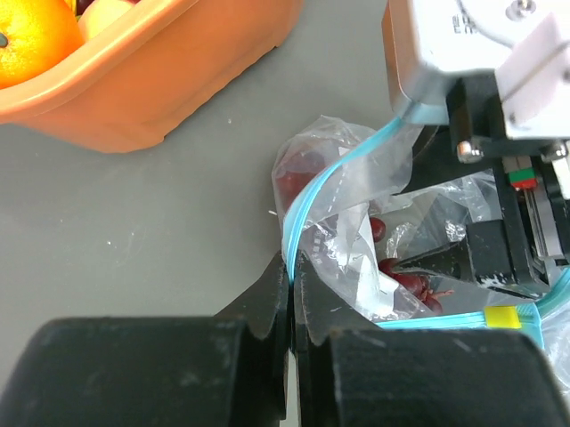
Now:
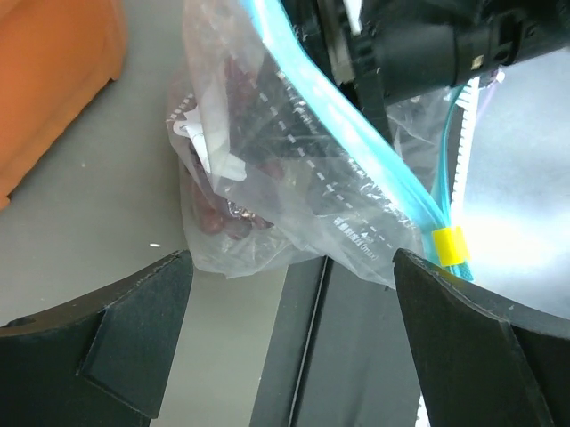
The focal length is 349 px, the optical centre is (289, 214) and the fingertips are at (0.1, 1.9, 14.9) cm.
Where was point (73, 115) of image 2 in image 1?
[237, 73]
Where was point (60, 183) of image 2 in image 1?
[207, 133]
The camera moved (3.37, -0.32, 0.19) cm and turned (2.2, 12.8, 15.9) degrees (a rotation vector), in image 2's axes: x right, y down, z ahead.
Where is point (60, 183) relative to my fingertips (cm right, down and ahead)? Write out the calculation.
Same point in image 1: (207, 133)
Lens distortion: too large to triangulate
Depth ≈ 28.2 cm
Right of the camera ≈ -18.8 cm
Down from the camera ≈ -2.5 cm
Offset = (right, down, depth) − fingertips = (-18.8, -2.5, 28.2) − (0.1, 1.9, 14.9) = (-18.9, -4.4, 13.3) cm
Between the fingers? no
